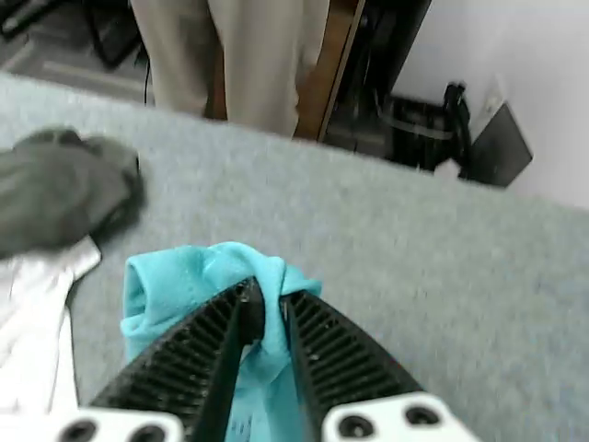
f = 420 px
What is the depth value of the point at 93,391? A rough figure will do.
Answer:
The point at 93,391 appears at a camera distance of 13 in.
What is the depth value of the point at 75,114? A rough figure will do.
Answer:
The point at 75,114 appears at a camera distance of 21 in.
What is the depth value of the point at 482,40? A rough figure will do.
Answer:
The point at 482,40 appears at a camera distance of 45 in.
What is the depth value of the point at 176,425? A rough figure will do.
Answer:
The point at 176,425 appears at a camera distance of 3 in.
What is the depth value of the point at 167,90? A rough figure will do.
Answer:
The point at 167,90 appears at a camera distance of 28 in.
